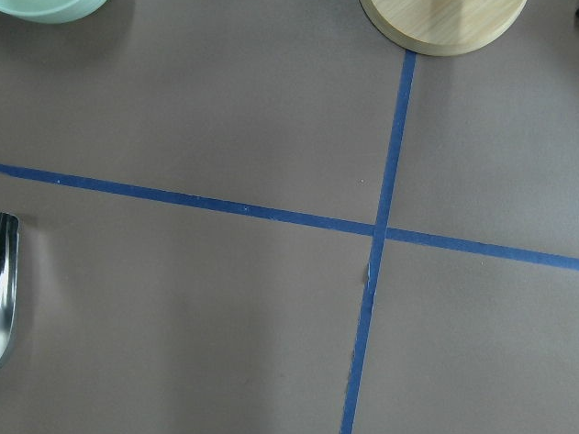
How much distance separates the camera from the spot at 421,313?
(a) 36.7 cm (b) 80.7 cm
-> (a) 36.7 cm
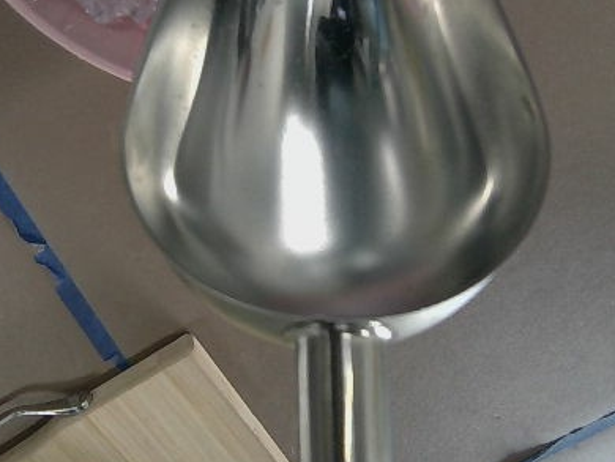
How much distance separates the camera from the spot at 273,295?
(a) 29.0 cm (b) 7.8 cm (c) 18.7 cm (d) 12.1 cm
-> (d) 12.1 cm
